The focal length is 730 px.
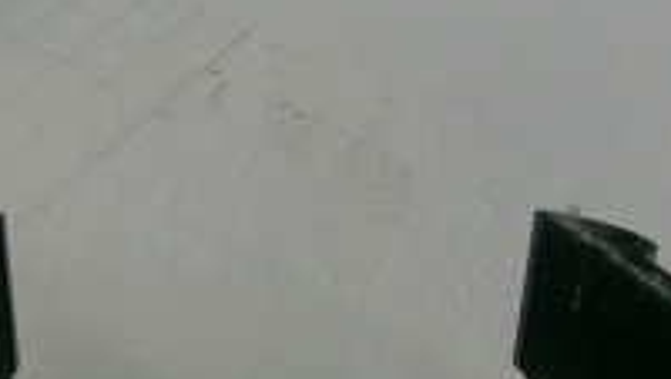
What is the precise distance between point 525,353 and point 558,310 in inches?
0.51

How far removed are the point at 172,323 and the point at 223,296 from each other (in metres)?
0.014

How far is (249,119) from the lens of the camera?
0.696 ft

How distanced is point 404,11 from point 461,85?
3.9cm

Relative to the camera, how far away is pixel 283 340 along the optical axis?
16.4 centimetres

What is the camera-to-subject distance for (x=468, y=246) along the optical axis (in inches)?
7.50

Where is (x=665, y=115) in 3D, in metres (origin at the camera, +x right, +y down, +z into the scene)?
(0.093, -0.021, 0.234)

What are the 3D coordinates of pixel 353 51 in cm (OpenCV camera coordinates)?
(0.5, -4.3, 23.9)

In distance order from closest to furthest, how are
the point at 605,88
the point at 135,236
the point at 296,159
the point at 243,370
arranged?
the point at 243,370
the point at 135,236
the point at 296,159
the point at 605,88

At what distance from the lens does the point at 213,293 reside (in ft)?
0.559

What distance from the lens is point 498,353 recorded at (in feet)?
0.560

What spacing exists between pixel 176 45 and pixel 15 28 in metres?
0.055

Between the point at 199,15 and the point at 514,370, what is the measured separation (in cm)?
15.0

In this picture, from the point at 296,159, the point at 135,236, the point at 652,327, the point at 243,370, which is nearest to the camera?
the point at 652,327

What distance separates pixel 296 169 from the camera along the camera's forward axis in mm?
201

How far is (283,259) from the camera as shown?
18.0cm

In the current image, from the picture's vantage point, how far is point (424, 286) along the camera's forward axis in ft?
0.591

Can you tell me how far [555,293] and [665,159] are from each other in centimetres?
13.7

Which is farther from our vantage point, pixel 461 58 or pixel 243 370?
pixel 461 58

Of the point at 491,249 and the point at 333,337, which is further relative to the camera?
the point at 491,249

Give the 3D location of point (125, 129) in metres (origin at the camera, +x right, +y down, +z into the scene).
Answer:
(-0.060, -0.018, 0.203)

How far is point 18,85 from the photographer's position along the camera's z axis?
0.210 meters

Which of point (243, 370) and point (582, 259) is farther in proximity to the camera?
point (243, 370)
